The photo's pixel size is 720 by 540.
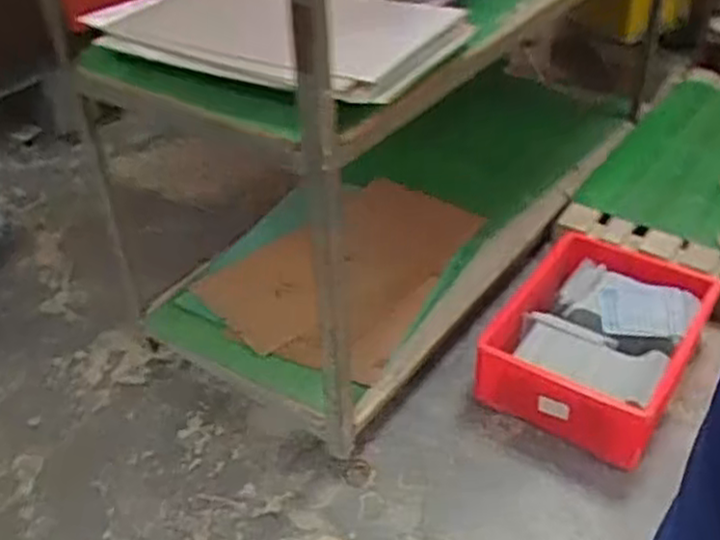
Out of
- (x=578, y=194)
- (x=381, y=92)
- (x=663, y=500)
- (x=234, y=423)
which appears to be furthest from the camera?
(x=578, y=194)

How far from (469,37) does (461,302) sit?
0.703 metres

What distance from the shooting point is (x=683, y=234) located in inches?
73.12

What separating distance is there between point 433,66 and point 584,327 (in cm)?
68.9

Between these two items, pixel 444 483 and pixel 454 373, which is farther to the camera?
pixel 454 373

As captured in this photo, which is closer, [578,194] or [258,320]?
[258,320]

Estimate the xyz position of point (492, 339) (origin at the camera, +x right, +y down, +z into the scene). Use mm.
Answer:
(271, 144, 1546)

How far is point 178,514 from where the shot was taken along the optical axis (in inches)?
55.48

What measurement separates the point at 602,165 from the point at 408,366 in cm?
94.3

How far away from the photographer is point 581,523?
1390 millimetres

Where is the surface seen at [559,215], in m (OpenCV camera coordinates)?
(0.521, -0.142, 1.971)

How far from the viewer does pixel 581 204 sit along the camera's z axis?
194.6 cm

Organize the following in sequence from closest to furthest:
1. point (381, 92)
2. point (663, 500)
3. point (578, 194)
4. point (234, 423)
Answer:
point (381, 92)
point (663, 500)
point (234, 423)
point (578, 194)

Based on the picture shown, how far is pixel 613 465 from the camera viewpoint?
4.798 ft

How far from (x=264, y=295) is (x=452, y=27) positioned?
0.700 metres

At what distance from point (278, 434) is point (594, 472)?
62.9cm

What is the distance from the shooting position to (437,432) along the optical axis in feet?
5.076

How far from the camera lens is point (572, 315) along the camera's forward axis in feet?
5.368

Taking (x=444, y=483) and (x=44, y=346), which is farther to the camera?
(x=44, y=346)

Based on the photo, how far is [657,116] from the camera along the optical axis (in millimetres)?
2331

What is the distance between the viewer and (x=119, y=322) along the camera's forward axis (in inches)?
65.41

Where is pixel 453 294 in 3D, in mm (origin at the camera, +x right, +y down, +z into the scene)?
(220, 58, 1766)

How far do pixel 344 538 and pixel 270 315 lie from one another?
21.23 inches
